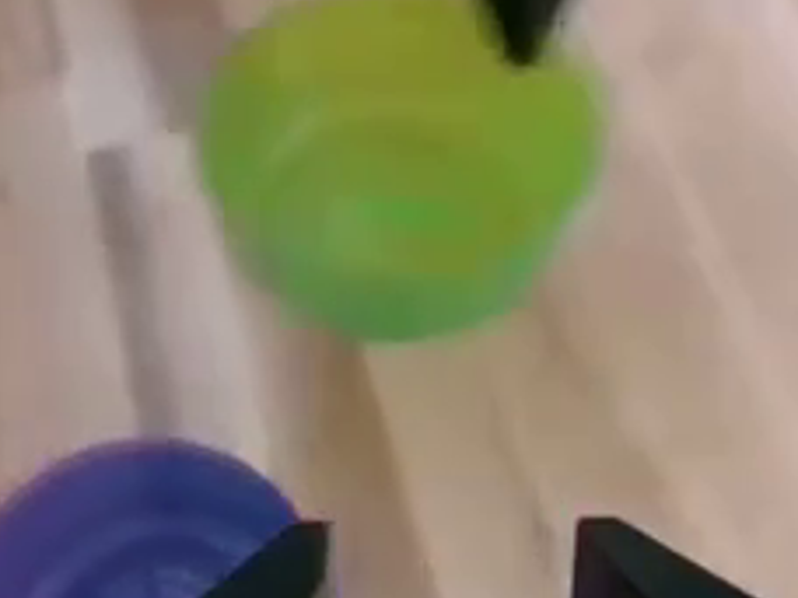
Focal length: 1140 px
For my lab report, what is the width of the lime green bowl at 400,155?
Approx. 4.4 inches
From this vantage point, how far off is the purple bowl at 99,550?
Approx. 15.0 inches
Can you estimate how far the purple bowl at 99,550 is from the lime green bowl at 400,155?
Approx. 6.5 inches
